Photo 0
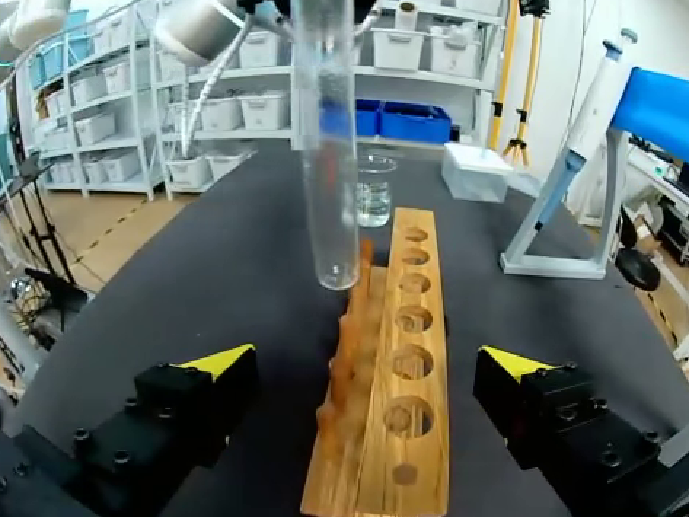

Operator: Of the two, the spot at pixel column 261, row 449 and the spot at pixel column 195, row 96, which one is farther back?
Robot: I think the spot at pixel column 195, row 96.
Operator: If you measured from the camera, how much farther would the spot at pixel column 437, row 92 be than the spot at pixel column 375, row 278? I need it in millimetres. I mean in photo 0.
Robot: My estimate is 1640 mm.
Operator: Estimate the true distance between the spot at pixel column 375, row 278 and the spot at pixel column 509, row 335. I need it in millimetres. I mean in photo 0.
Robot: Just about 144 mm.
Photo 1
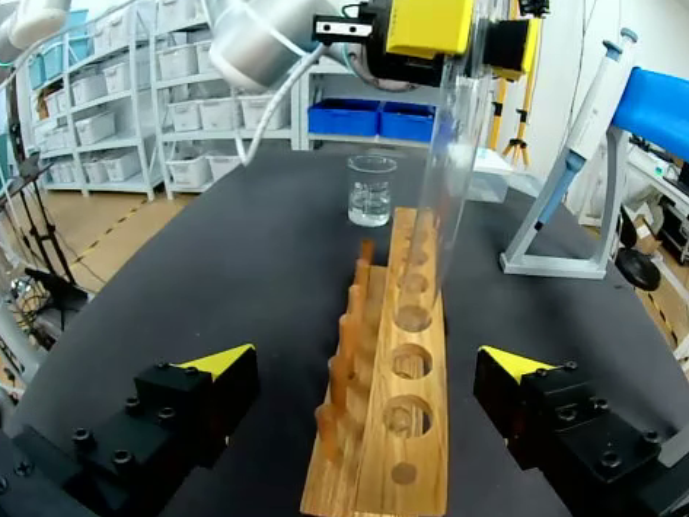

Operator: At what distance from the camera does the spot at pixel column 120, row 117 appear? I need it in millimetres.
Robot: 2326 mm or so.
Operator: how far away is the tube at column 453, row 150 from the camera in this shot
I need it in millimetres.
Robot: 104 mm, roughly.
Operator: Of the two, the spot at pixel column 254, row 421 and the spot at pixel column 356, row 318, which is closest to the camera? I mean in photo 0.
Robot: The spot at pixel column 254, row 421 is in front.
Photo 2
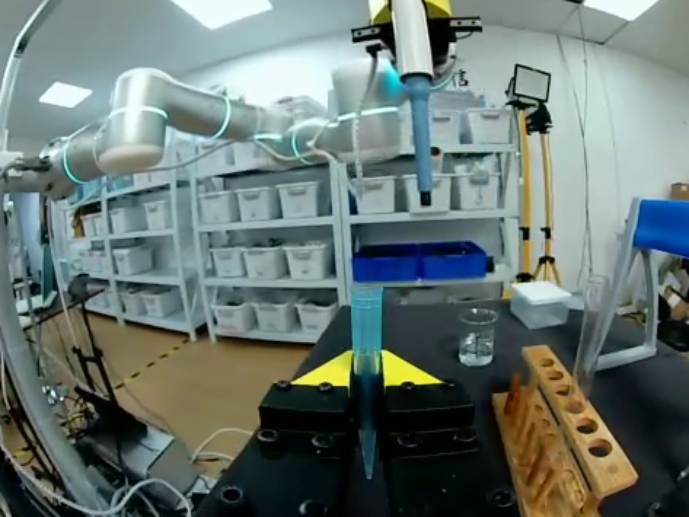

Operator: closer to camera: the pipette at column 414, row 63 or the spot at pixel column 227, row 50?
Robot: The pipette at column 414, row 63 is closer to the camera.
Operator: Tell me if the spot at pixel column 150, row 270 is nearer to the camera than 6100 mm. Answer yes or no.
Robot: Yes.
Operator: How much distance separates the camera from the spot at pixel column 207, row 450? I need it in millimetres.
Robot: Estimated at 1141 mm.
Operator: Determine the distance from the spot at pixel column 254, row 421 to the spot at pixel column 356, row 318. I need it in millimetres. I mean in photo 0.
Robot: Roughly 116 mm.
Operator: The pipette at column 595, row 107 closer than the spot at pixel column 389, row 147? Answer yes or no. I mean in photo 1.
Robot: Yes.
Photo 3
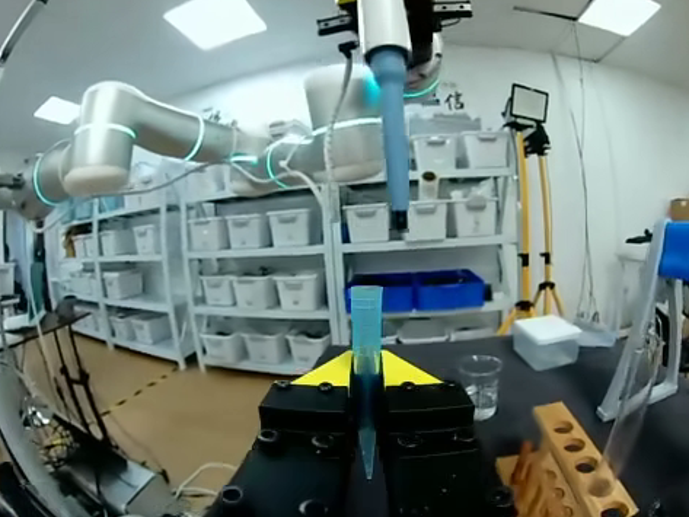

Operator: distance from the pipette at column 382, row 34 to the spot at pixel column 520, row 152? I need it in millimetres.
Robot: It's about 1799 mm.
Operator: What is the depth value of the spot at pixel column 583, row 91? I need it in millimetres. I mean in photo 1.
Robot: Close to 1596 mm.
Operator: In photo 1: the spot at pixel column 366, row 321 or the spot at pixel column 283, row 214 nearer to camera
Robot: The spot at pixel column 366, row 321 is nearer the lens.
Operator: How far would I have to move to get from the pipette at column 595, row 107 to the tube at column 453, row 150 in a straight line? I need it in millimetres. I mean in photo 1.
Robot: Roughly 212 mm in a straight line.
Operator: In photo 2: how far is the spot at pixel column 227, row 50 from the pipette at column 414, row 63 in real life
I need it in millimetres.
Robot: About 3085 mm apart.
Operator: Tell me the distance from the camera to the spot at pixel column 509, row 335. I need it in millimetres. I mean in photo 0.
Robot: Somewhere near 254 mm.
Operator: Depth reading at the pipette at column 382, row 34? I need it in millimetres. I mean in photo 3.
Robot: Estimated at 120 mm.
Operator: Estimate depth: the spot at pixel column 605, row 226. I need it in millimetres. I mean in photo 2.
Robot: Roughly 1990 mm.
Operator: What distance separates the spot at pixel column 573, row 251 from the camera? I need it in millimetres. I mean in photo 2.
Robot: That's 2095 mm.
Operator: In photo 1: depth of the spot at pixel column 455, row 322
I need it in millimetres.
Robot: It's roughly 272 mm from the lens.
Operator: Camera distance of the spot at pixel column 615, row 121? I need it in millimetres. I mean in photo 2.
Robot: About 1777 mm.
